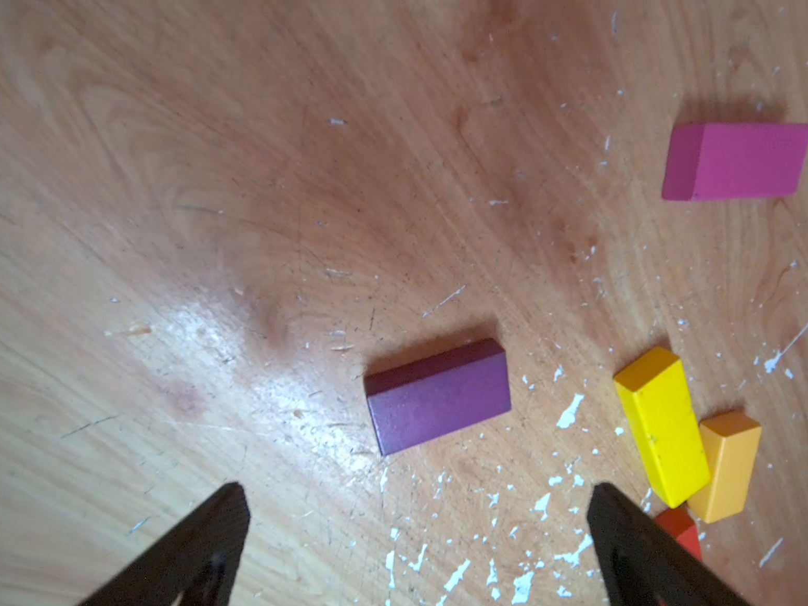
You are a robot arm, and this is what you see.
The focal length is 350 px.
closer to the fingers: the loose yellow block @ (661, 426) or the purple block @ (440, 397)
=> purple block
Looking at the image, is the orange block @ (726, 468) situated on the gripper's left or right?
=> right
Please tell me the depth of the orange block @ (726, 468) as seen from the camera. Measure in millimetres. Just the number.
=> 202
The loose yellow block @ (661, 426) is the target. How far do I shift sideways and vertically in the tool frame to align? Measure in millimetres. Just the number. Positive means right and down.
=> 125, 45
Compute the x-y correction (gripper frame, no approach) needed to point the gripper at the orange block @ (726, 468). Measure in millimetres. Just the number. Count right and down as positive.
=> 180, 84
